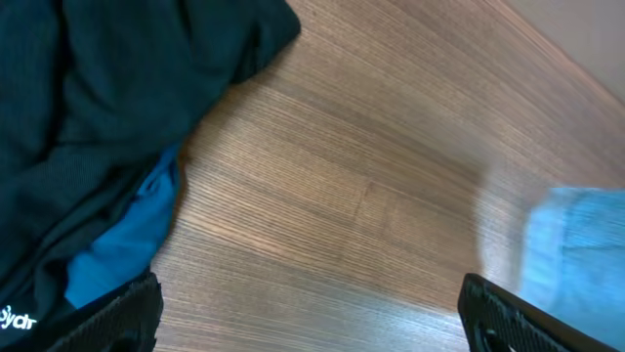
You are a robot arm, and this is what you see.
[request] Assuming grippers parked at each side edge of the image and the closer one picks things up, will the right gripper pick up the black garment @ <120, 67>?
(A) yes
(B) no
[reply] (B) no
[request] If an object sitting exactly at the photo's centre swapped places with the black garment @ <120, 67>, which way would the black garment @ <120, 67> move, right or left?
(A) left
(B) right
[reply] (B) right
